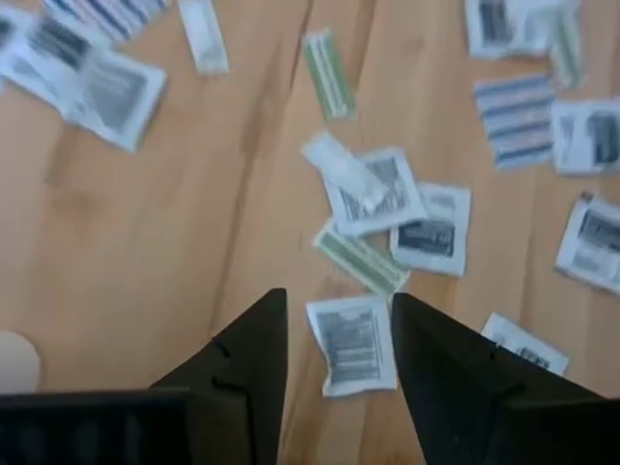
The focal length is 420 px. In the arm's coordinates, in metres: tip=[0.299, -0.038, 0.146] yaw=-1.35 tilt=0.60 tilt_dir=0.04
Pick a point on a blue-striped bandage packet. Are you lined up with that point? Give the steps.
Blue-striped bandage packet: pixel (514, 101)
Spot straight below the gripper: (295, 324)
Offset right in the picture ≈ 0.149 m
Offset up in the picture ≈ 0.150 m
Picture right, in the arm's axes = (cos(yaw), sin(yaw)) = (cos(-1.35), sin(-1.35)) = (0.219, -0.976)
Picture up, in the arm's axes = (-sin(yaw), cos(yaw)) = (0.976, 0.219)
Move = offset right × picture right + offset up × picture up = 0.149 × (0.219, -0.976) + 0.150 × (0.976, 0.219) = (0.179, -0.113) m
Goal = tip + move = (0.299, -0.038) + (0.179, -0.113) = (0.478, -0.151) m
Distance to move = √(0.179² + (-0.113)²) = 0.212 m
Lined up (within 0.02 m)? 0.212 ≥ 0.02, so no
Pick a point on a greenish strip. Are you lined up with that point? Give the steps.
Greenish strip: pixel (331, 244)
Spot straight below the gripper: (295, 324)
Offset right in the picture ≈ 0.021 m
Offset up in the picture ≈ 0.048 m
Picture right, in the arm's axes = (cos(yaw), sin(yaw)) = (cos(-1.35), sin(-1.35)) = (0.219, -0.976)
Picture up, in the arm's axes = (-sin(yaw), cos(yaw)) = (0.976, 0.219)
Move = offset right × picture right + offset up × picture up = 0.021 × (0.219, -0.976) + 0.048 × (0.976, 0.219) = (0.051, -0.010) m
Goal = tip + move = (0.299, -0.038) + (0.051, -0.010) = (0.350, -0.048) m
Distance to move = √(0.051² + (-0.010)²) = 0.052 m
Lined up (within 0.02 m)? 0.052 ≥ 0.02, so no
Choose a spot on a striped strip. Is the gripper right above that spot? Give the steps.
Striped strip: pixel (324, 63)
Spot straight below the gripper: (295, 324)
Offset right in the picture ≈ 0.017 m
Offset up in the picture ≈ 0.169 m
Picture right, in the arm's axes = (cos(yaw), sin(yaw)) = (cos(-1.35), sin(-1.35)) = (0.219, -0.976)
Picture up, in the arm's axes = (-sin(yaw), cos(yaw)) = (0.976, 0.219)
Move = offset right × picture right + offset up × picture up = 0.017 × (0.219, -0.976) + 0.169 × (0.976, 0.219) = (0.169, 0.020) m
Goal = tip + move = (0.299, -0.038) + (0.169, 0.020) = (0.468, -0.018) m
Distance to move = √(0.169² + 0.020²) = 0.170 m
Lined up (within 0.02 m)? 0.170 ≥ 0.02, so no
